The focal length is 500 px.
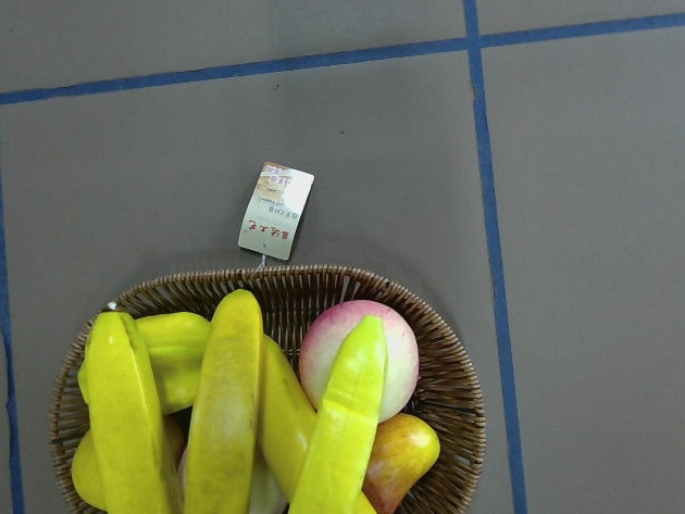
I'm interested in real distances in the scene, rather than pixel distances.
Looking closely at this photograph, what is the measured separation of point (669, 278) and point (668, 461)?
13.9cm

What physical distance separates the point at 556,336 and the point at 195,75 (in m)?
0.35

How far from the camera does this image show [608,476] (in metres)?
0.38

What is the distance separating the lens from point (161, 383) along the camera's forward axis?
13.30 inches

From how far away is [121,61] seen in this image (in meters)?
0.41

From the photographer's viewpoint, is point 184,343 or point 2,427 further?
point 2,427

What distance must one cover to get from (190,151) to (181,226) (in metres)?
0.06

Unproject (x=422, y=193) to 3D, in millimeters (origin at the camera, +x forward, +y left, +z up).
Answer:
(396, -63, 50)

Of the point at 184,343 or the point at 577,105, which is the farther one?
the point at 577,105

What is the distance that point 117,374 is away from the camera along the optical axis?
317 millimetres

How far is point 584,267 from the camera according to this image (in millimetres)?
387

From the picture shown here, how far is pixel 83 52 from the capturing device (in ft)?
1.36

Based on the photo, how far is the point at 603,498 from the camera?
0.38 m

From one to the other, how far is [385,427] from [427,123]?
0.23m

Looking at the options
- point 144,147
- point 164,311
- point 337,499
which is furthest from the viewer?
point 144,147

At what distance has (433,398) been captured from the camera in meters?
0.38

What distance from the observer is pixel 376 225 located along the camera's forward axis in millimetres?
397

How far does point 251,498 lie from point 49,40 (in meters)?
0.40

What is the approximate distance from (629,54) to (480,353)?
25.9 cm

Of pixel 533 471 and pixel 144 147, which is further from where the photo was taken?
pixel 144 147

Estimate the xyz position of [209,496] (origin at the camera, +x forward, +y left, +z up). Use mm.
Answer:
(283, 75, -135)

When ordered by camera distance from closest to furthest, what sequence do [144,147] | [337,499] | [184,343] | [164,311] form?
[337,499]
[184,343]
[164,311]
[144,147]

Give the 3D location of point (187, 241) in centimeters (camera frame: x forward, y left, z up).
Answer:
(40.7, 12.5, 1.2)
